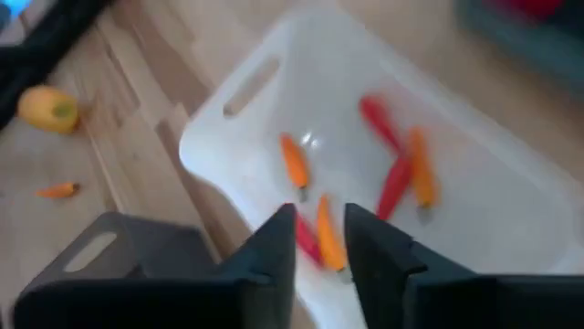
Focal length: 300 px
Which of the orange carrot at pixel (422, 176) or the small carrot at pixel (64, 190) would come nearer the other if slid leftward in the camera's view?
the orange carrot
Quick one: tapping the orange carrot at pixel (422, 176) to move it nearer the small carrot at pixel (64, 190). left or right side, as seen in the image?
right
